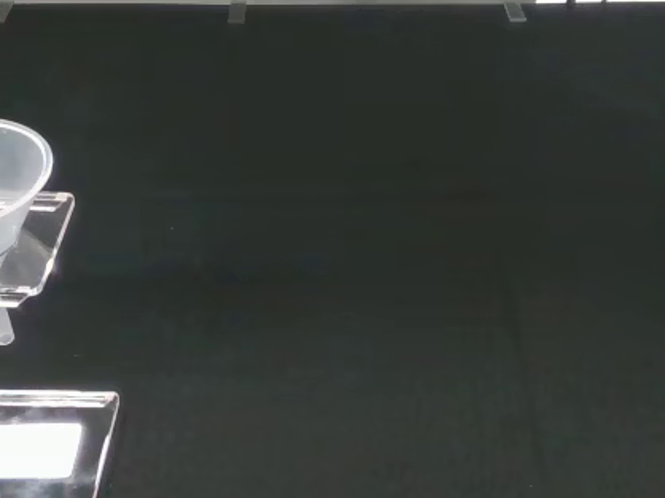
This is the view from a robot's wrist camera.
How far does the surface at (366, 94) lie from the point of view of this shot? Measure in cm. ~92.1 cm.
From this vantage point, how far off is the surface at (306, 331)? Measure in cm. ~68.7 cm.
distance from the surface at (366, 94) to the surface at (206, 338)? Measure in cm. ~34.2 cm.
From where this photo was taken, how far away is the surface at (527, 19)? Measure in cm. ~103.9 cm.
dist the surface at (306, 331) to the surface at (527, 19)? Measure in cm. ~51.9 cm.
Give the 3D distance separating the surface at (441, 277) and the surface at (551, 374). Measure in cm. ~11.6 cm.
I'd like the distance from the camera to the surface at (551, 374). Measure in cm. ~66.1 cm.
Would you say the surface at (441, 277) lies more than 33 cm from where the camera is? (Y/N) Y.
